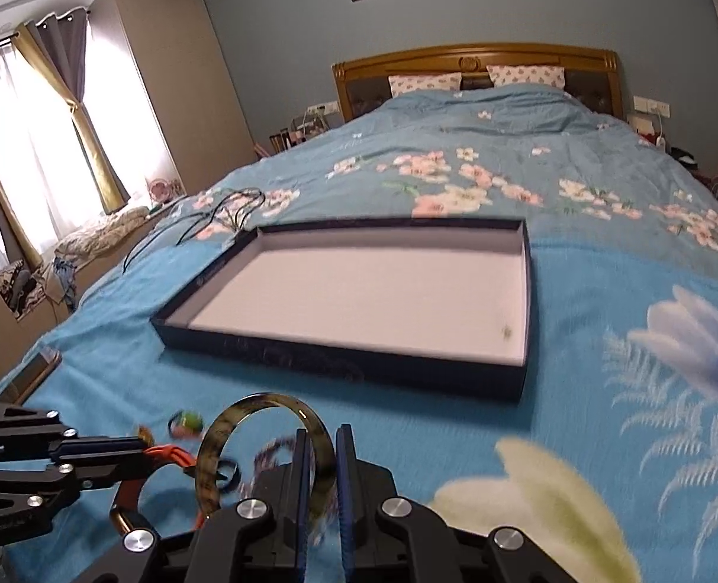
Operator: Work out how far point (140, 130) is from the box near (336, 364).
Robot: 276.1 centimetres
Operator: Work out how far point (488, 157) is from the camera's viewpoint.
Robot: 86.8 centimetres
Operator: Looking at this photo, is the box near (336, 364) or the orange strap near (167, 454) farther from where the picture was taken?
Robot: the box
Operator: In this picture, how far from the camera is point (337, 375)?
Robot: 22.5 centimetres
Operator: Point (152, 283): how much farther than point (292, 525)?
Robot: 37.5 centimetres
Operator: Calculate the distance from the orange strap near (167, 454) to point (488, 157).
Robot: 94.5 centimetres
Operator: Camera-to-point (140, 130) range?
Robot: 213.0 centimetres
